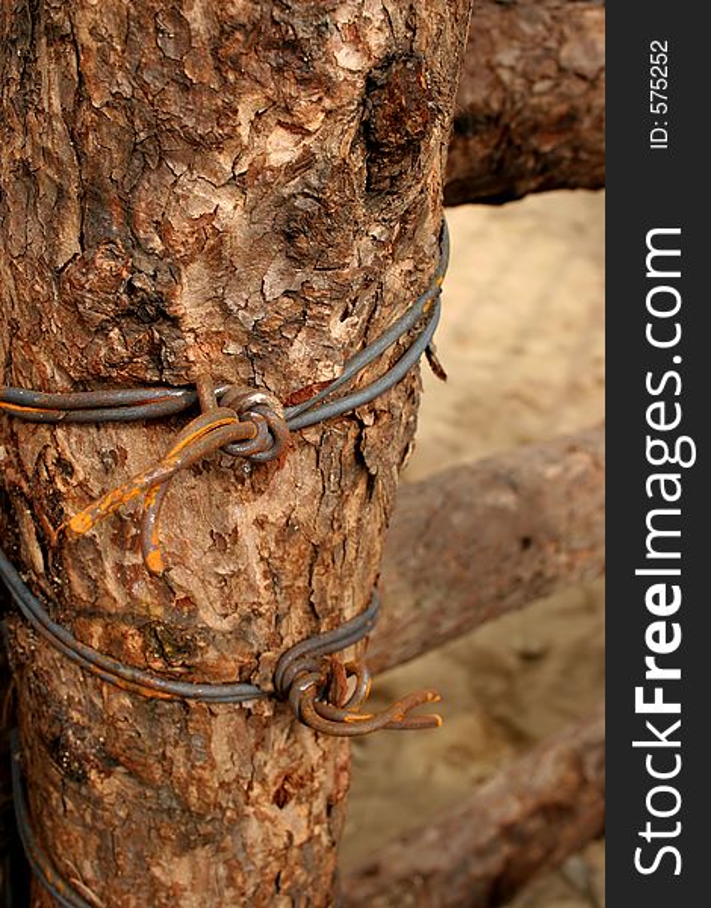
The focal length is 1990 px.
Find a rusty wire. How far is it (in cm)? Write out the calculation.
Location: (332, 684)
Edge pixels: (283, 654), (437, 727)
Span in pixels = sqrt((437 - 283)^2 + (727 - 654)^2) = 170 px
Physical span: about 5.4 cm
Distance = focal length * physical span / span in pixels = 1990 * 5.4 / 170 = 63.2 cm
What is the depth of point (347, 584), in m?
0.635
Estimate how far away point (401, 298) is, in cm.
59.4
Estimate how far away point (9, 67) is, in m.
0.566
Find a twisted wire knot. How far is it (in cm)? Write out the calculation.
Location: (195, 442)
Edge pixels: (74, 533), (274, 397)
Span in pixels = sqrt((274 - 74)^2 + (533 - 397)^2) = 242 px
Physical span: about 6.8 cm
Distance = focal length * physical span / span in pixels = 1990 * 6.8 / 242 = 55.9 cm
